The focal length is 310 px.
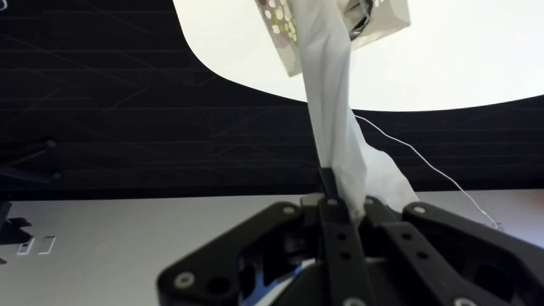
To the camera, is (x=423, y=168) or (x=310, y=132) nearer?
(x=310, y=132)

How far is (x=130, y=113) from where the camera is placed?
6.038 feet

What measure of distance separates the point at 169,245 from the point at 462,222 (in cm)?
234.8

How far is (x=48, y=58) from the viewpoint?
152.8cm

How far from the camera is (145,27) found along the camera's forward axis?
4.681 feet

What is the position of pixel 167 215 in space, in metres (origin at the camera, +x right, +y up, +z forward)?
(-0.815, -0.471, 2.374)

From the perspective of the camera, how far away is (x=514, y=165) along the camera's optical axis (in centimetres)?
242.1

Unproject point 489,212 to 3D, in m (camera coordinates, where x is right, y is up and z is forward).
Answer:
(1.667, -0.452, 2.414)

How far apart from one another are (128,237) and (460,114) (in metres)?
2.400

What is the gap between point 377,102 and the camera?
2.547ft

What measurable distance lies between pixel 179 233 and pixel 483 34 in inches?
84.68

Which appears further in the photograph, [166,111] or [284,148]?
[284,148]

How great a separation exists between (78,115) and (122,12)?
2.561 feet

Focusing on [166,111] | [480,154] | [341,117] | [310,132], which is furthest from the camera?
[480,154]

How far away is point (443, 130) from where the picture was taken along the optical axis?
2.070 meters

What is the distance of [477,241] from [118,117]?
2037 millimetres

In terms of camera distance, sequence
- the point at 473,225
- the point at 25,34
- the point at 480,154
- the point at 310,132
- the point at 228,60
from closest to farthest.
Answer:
1. the point at 473,225
2. the point at 228,60
3. the point at 25,34
4. the point at 310,132
5. the point at 480,154

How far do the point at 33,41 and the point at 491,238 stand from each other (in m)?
1.888

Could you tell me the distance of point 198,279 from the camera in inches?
3.36

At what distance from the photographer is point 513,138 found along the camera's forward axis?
7.116ft

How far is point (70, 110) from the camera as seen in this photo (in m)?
1.804

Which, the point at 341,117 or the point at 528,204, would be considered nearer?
the point at 341,117

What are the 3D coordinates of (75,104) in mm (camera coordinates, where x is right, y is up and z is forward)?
(-1128, 281, 1771)
